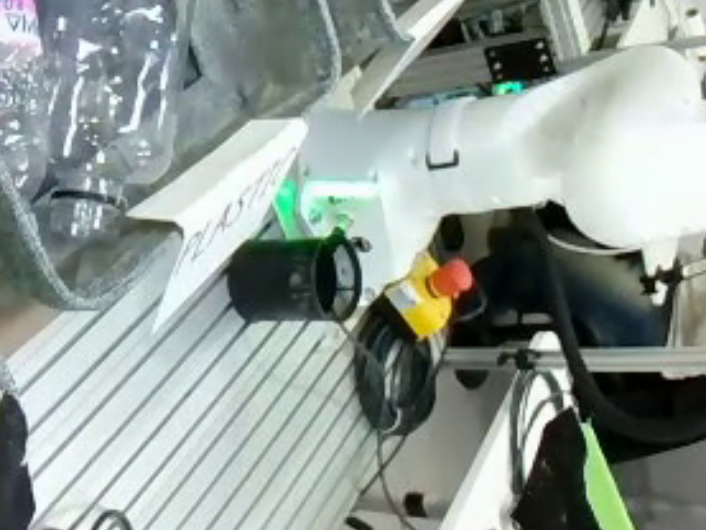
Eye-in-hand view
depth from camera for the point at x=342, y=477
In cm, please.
103.5

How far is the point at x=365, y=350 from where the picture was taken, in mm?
1063

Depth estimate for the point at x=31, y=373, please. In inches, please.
25.8

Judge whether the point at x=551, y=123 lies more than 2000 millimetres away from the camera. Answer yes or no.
No.

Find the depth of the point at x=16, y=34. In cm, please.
47.0

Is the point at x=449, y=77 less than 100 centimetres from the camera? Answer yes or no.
No.

